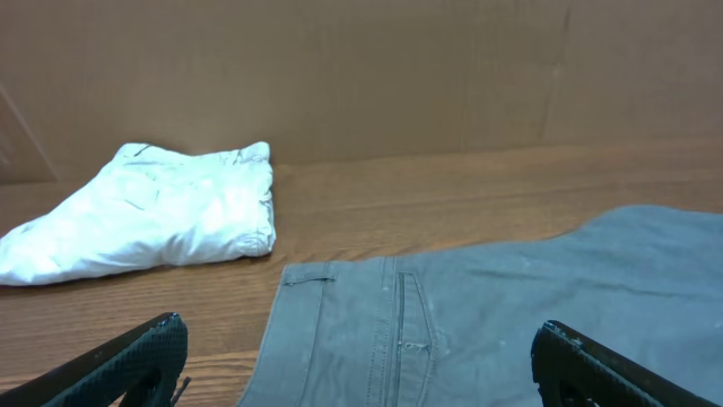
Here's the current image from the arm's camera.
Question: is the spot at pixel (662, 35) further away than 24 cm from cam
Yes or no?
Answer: yes

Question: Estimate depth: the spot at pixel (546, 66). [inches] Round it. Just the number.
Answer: 22

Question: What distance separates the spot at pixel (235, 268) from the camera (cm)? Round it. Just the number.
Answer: 39

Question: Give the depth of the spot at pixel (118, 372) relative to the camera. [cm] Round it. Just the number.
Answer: 7

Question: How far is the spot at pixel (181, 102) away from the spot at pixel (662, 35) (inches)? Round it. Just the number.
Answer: 29

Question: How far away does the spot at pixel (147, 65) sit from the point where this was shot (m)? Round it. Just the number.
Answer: 0.51

